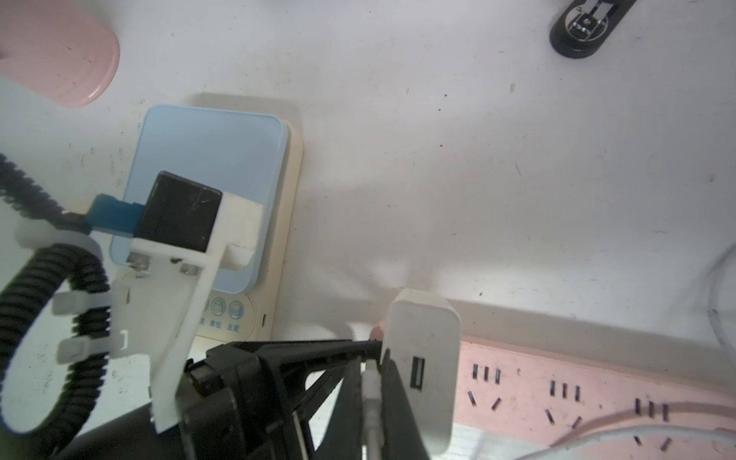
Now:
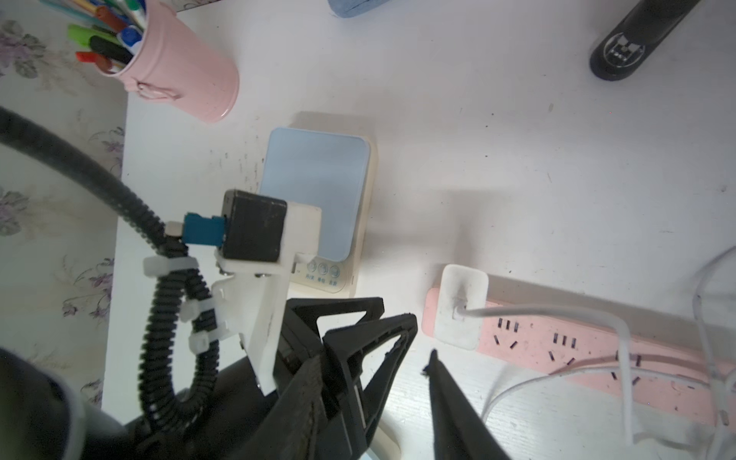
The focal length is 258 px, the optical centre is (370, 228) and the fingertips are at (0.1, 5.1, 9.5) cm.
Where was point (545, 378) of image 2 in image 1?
[546, 453]
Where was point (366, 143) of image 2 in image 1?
[283, 125]
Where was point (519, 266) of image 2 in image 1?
[492, 286]
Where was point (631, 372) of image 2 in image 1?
[656, 432]
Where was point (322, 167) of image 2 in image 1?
[219, 157]
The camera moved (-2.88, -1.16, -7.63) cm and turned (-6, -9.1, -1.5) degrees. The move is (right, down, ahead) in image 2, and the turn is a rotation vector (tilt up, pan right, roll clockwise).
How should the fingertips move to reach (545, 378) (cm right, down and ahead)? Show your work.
Same point in image 1: (546, 453)
Lens distortion: small
Corrected for the turn = (546, 453) rotated by (6, 9.1, 1.5) degrees = (588, 438)
Shift in y = 438 - 378 = 60 px
Pixels from centre = 438 - 228 = 210 px
Depth = (focal length × move down - pixels from centre × move ahead) / shift = (258 × (-1.16) - 210 × (-7.63)) / 60 = (-299.28 - (-1602.3)) / 60 = 1303.02 / 60 = 21.7 cm
Right of the camera ≈ 14.7 cm
Down from the camera ≈ 11.8 cm
Offset = (right, down, depth) - fingertips = (14.7, 11.8, 21.7) - (0.1, 5.1, 9.5) = (14.6, 6.7, 12.2) cm
If I closed now, would that point be between the fingertips? no
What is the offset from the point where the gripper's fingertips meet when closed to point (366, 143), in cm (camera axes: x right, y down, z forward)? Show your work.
Same point in image 1: (283, 125)
Lens distortion: small
Corrected for the turn = (283, 125) rotated by (6, 9.1, 1.5) degrees = (327, 95)
Shift in y = 95 - 143 = -48 px
Pixels from centre = 95 - 228 = -133 px
Depth = (focal length × move down - pixels from centre × move ahead) / shift = (258 × (-1.16) - (-133) × (-7.63)) / (-48) = (-299.28 - 1014.79) / (-48) = -1314.07 / (-48) = 27.4 cm
Right of the camera ≈ -0.4 cm
Down from the camera ≈ -8.3 cm
Offset = (right, down, depth) - fingertips = (-0.4, -8.3, 27.4) - (0.1, 5.1, 9.5) = (-0.5, -13.4, 17.9) cm
If I closed now, would that point be between the fingertips? no
